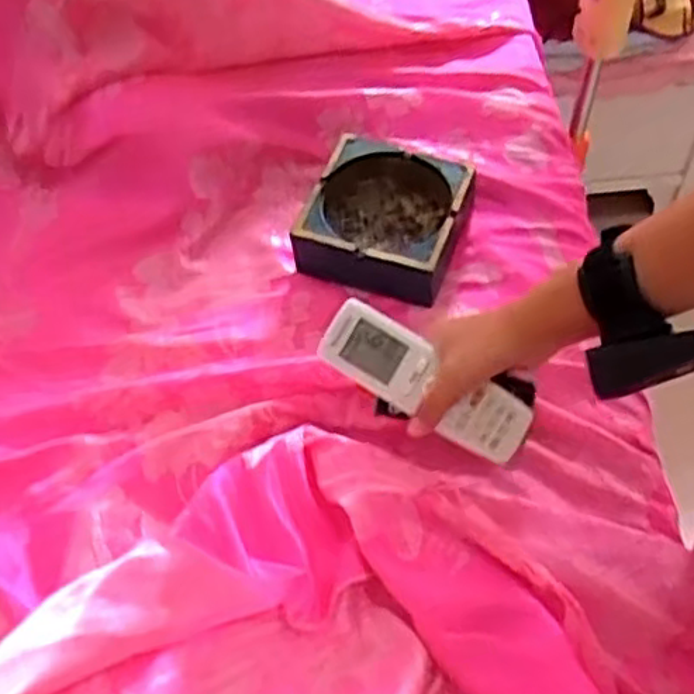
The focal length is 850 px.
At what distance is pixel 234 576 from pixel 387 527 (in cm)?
11.4

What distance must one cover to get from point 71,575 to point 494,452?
318 mm

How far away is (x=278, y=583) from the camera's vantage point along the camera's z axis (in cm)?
61.0

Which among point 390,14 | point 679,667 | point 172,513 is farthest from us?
point 390,14

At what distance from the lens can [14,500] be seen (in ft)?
2.27

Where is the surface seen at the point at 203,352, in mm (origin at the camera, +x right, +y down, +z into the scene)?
(-127, 4, 763)

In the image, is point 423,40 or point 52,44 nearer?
point 52,44

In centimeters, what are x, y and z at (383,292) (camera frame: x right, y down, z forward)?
(3.4, -5.0, 77.1)

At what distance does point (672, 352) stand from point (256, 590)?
32.7 centimetres

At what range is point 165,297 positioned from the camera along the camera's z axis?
0.81 metres

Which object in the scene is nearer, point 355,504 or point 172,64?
point 355,504

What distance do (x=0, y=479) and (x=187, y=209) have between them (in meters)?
0.29

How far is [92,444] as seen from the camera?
2.338ft

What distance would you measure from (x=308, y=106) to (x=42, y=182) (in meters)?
0.29

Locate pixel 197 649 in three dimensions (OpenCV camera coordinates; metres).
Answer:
(-0.107, 0.216, 0.624)

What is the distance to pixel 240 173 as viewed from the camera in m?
0.84

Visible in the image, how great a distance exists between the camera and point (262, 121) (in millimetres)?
834

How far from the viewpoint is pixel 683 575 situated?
62.5 centimetres

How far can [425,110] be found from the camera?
879 mm

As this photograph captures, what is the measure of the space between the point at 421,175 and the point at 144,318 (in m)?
0.30

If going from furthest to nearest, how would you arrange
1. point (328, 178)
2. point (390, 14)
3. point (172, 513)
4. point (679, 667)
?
point (390, 14), point (328, 178), point (172, 513), point (679, 667)

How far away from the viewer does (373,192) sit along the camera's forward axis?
841mm

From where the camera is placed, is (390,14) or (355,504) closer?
(355,504)
